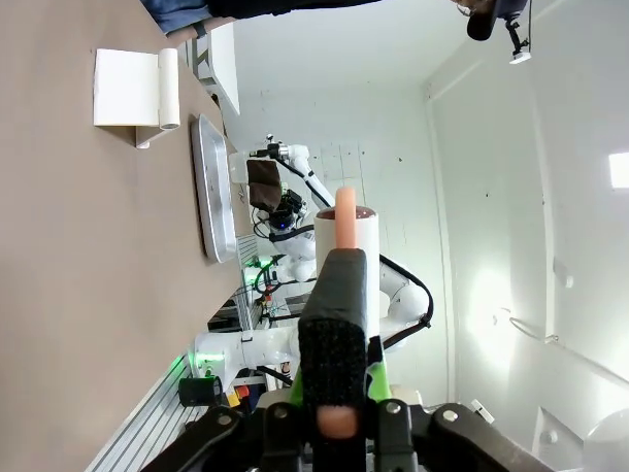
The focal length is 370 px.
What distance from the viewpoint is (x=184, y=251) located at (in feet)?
2.207

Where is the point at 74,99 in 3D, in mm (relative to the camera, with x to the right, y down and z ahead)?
(-254, -147, 322)

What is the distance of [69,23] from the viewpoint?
0.295m

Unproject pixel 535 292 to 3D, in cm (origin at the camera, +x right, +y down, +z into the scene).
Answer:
(164.8, 41.0, 242.7)

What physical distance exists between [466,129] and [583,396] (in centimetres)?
244.3

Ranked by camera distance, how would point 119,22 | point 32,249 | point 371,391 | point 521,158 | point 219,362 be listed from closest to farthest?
point 371,391, point 32,249, point 119,22, point 219,362, point 521,158

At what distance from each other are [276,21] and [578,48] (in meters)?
2.215

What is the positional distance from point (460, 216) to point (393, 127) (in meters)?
1.217

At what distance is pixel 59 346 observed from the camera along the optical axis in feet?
0.862

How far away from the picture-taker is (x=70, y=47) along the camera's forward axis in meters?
0.305

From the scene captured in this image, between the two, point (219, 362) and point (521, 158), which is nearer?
point (219, 362)

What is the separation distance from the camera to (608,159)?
157.6cm

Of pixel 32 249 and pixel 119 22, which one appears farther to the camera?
pixel 119 22

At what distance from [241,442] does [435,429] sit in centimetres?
5.9

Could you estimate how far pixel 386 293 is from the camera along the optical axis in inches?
43.13

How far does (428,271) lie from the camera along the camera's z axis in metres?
4.008

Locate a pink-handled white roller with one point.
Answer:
(348,211)

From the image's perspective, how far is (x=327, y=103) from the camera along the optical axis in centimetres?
393.1
